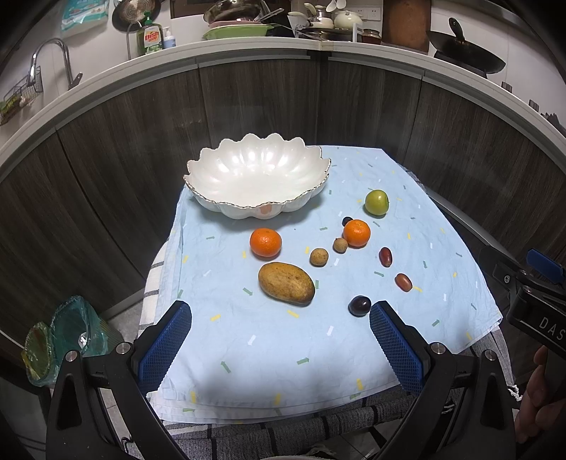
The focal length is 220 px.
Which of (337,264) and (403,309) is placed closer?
(403,309)

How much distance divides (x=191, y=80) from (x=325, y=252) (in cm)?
52.7

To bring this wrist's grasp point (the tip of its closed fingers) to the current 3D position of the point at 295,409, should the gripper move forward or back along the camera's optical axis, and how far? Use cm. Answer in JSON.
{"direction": "forward", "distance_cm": 5.4}

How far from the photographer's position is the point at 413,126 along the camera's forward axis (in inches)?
18.48

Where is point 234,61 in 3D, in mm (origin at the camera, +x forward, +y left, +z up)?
(438, 125, 492)

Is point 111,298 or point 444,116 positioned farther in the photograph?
point 111,298

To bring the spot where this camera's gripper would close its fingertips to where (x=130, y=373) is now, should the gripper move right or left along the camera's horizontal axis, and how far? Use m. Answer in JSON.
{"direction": "left", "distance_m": 0.049}

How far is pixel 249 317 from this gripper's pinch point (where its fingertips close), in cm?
14.9

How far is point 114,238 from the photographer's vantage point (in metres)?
0.529

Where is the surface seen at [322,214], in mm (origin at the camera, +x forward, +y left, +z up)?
(391, -77, 47)

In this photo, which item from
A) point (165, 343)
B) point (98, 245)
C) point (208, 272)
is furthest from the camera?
point (98, 245)

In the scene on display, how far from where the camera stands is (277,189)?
0.432m

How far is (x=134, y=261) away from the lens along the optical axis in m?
0.624

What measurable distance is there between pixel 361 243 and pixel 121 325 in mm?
919

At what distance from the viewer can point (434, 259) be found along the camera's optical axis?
0.307 metres

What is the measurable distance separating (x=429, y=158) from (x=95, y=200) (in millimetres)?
941

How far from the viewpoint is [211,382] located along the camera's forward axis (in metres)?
0.201

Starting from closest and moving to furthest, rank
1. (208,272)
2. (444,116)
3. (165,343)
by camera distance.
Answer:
(165,343) → (208,272) → (444,116)

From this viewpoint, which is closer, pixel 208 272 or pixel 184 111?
pixel 208 272

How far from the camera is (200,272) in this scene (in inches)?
12.05

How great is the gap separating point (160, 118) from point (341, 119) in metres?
0.589

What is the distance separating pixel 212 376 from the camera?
20.7cm

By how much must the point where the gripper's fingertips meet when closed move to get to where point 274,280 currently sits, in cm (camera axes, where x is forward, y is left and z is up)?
(13.1, 0.6, -1.4)

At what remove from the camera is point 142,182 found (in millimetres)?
505

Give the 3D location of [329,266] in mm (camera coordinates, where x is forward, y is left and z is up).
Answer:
(312, -73, -39)

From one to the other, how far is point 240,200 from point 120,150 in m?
0.361

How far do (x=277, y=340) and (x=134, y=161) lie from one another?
545 millimetres
